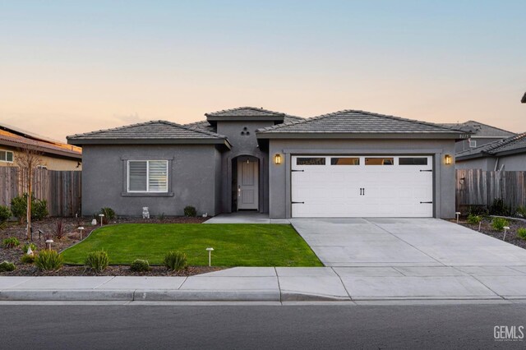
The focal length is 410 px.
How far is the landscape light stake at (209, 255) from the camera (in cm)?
905.9
